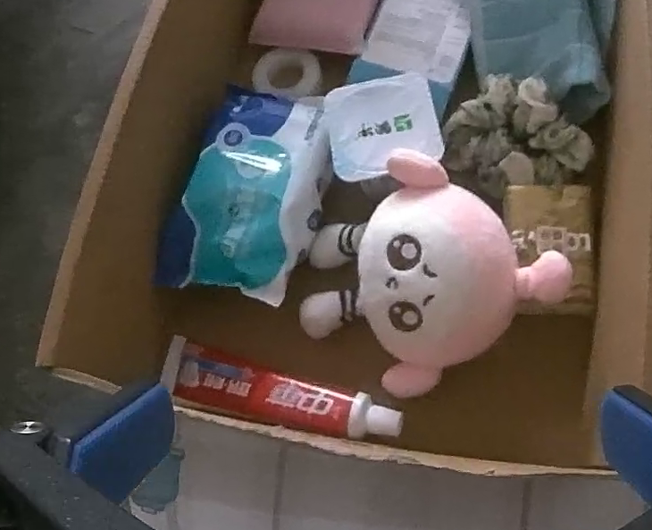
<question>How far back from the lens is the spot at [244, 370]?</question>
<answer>Judging by eye, the spot at [244, 370] is 38.7 cm from the camera.</answer>
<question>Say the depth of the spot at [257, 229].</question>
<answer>The distance from the camera to the spot at [257, 229] is 37.6 cm.</answer>
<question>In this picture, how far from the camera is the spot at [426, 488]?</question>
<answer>The spot at [426, 488] appears at a camera distance of 36.5 cm.</answer>
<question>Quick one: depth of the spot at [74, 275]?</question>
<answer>The spot at [74, 275] is at a depth of 31.9 cm.</answer>
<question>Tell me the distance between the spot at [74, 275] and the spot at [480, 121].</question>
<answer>The distance separating the spot at [74, 275] and the spot at [480, 121] is roughly 25.0 cm.</answer>
